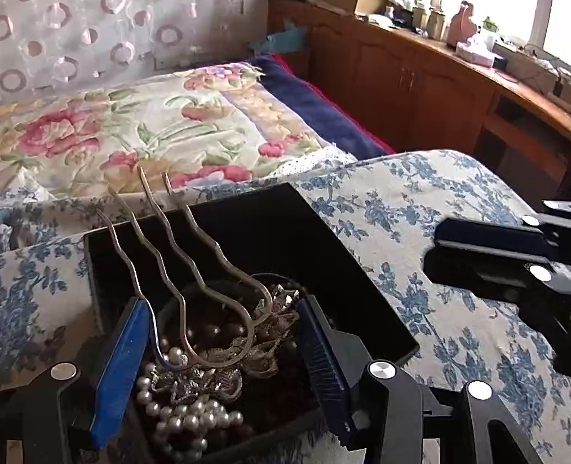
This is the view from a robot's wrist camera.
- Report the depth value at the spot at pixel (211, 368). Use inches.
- It's 6.0 in away.
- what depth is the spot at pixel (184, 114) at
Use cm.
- Maybe 97.6 cm.
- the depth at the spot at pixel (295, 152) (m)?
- The depth is 0.875 m.
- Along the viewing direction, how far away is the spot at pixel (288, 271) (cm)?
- 22.3 cm, roughly.
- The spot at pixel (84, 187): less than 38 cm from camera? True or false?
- False
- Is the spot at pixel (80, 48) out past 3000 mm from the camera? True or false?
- False
